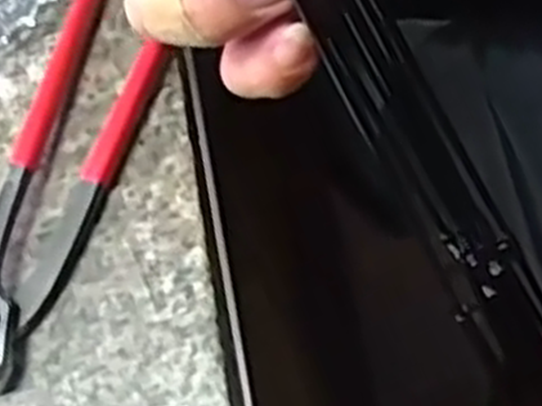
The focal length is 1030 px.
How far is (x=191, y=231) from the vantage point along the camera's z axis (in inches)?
16.98

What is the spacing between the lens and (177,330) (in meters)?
0.412

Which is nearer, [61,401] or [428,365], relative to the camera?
[61,401]

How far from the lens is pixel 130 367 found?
16.12 inches

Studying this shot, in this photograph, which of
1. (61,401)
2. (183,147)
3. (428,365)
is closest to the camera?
(61,401)

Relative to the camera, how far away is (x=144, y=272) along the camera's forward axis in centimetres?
42.7

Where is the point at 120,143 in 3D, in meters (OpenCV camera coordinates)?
(-0.065, -0.026, 0.449)

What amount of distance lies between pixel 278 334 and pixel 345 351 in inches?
2.17

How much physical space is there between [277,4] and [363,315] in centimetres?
53.9

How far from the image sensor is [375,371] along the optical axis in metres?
0.757

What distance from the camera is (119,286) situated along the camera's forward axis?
1.401ft

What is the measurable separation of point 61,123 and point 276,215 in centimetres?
24.5

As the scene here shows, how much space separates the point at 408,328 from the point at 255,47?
543 millimetres

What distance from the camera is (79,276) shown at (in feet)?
1.427

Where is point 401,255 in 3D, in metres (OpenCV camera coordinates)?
(0.094, 0.038, 0.741)

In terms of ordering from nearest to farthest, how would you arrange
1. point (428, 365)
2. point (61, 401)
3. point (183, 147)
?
point (61, 401), point (183, 147), point (428, 365)

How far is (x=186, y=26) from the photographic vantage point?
0.771 ft

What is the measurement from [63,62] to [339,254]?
30.4 cm

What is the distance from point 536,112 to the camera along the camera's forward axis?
0.600 m

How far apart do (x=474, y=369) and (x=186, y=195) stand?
40.3cm

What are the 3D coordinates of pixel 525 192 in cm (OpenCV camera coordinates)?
(14.3, -0.6, 56.6)

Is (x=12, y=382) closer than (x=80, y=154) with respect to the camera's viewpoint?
Yes
